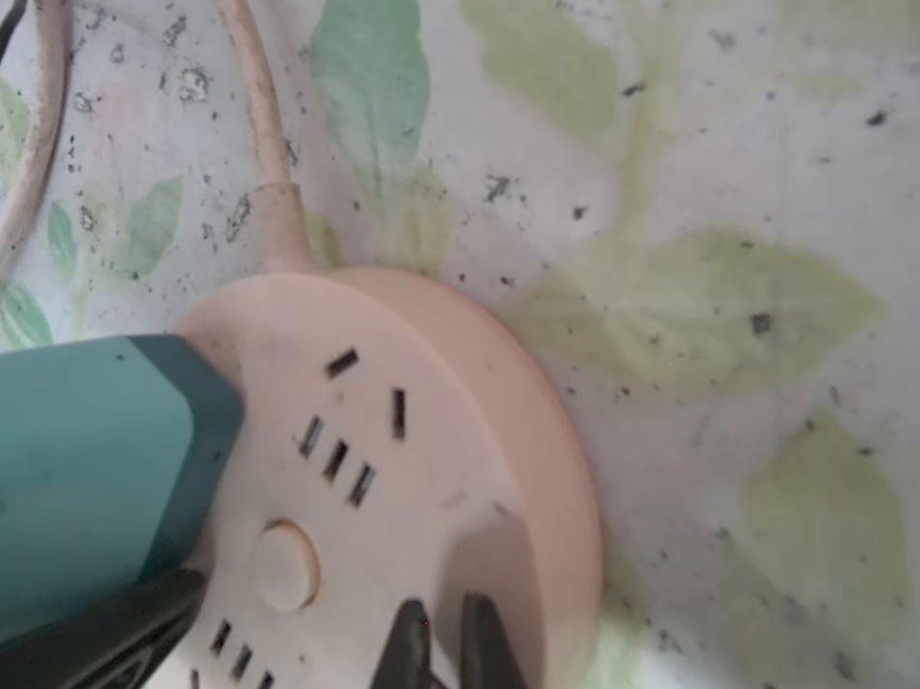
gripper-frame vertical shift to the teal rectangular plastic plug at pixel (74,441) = 2.1 centimetres up
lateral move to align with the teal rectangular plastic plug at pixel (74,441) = 5.5 centimetres left
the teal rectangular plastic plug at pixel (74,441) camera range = 9.8 centimetres
